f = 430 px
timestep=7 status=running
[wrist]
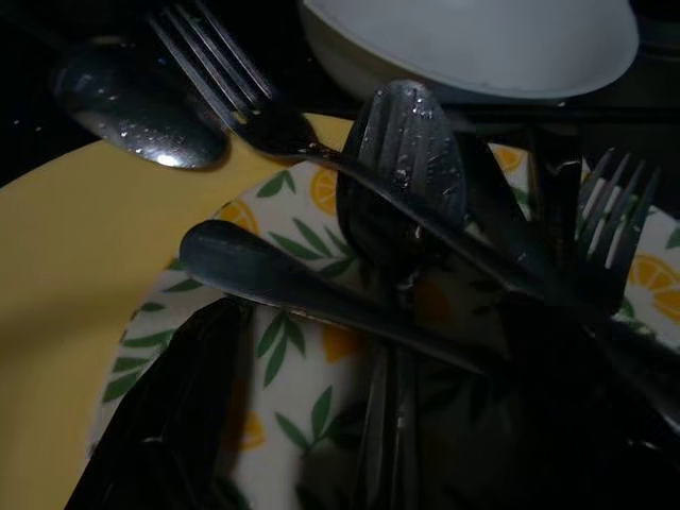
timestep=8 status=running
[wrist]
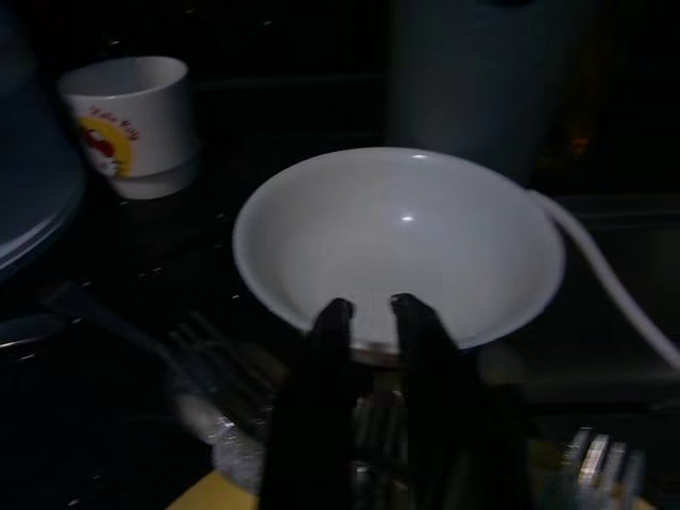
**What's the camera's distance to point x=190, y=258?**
Roughly 279 millimeters.

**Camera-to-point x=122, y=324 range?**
Roughly 236 millimeters.

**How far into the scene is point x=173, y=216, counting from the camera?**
Roughly 318 millimeters.

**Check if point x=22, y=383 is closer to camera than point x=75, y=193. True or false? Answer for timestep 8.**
True.

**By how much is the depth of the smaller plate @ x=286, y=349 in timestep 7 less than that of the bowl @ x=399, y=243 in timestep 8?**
152 millimeters.

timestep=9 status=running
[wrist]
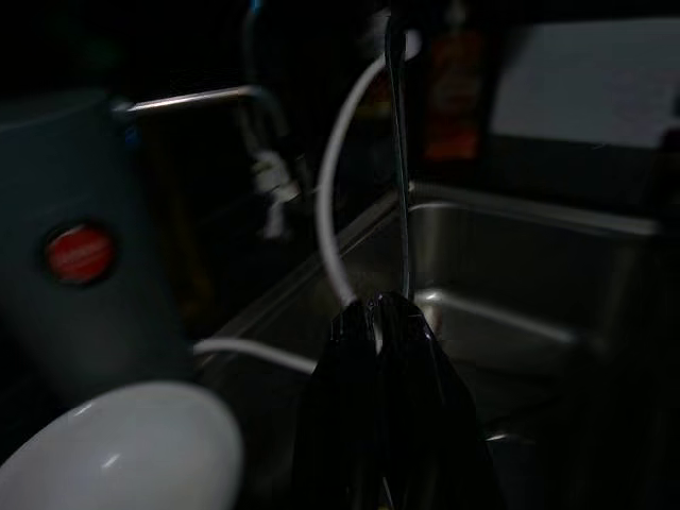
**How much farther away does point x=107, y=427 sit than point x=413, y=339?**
Roughly 232 millimeters.

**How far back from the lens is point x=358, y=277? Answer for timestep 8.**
Roughly 244 millimeters.

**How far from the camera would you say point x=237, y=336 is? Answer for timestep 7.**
Roughly 93 millimeters.

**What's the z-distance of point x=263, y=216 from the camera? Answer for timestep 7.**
Roughly 128 millimeters.

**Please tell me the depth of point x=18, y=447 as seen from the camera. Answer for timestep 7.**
Roughly 98 millimeters.

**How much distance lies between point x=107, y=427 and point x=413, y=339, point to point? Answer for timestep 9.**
Roughly 315 millimeters.

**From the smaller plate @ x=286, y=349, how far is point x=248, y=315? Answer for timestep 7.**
Roughly 14 millimeters.

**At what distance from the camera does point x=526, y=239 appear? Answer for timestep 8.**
Roughly 222 millimeters.

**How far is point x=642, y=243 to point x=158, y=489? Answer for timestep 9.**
Roughly 604 millimeters.

